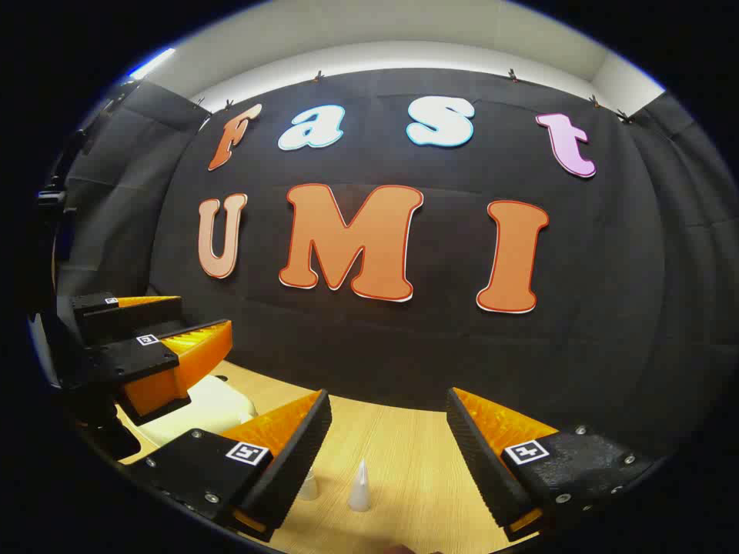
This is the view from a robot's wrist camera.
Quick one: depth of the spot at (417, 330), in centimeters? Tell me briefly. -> It's 58.1 cm away.
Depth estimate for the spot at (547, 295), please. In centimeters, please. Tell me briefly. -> 49.6 cm.
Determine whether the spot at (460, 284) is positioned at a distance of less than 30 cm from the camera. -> no
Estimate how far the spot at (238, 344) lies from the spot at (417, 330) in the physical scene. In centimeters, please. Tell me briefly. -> 60.3 cm or so.
